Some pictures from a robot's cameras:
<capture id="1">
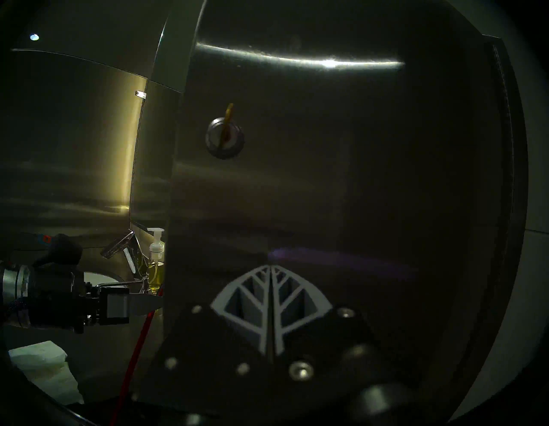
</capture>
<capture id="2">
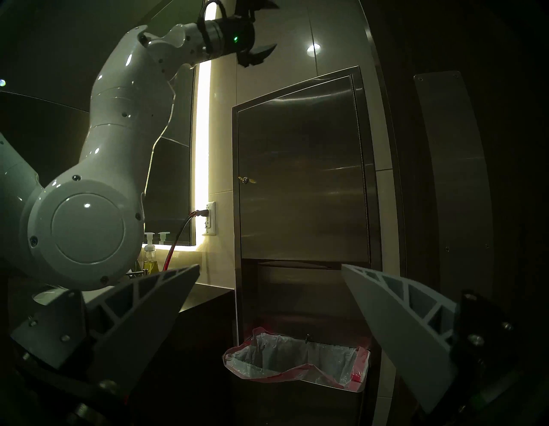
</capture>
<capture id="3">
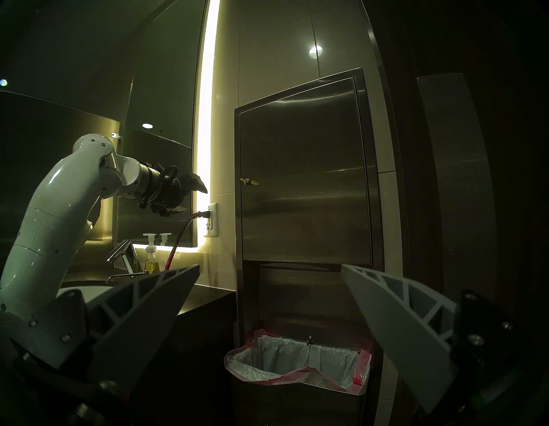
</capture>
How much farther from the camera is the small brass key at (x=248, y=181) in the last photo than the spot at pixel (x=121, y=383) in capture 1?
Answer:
40.3 centimeters
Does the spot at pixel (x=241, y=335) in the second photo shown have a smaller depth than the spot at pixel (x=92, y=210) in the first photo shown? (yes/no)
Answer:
yes
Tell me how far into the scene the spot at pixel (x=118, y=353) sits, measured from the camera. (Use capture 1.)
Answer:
33.3 centimeters
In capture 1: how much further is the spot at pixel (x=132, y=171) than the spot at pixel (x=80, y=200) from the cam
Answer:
16.7 centimeters
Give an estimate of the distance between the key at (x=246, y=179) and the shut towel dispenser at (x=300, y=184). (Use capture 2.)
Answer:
18.7 centimeters
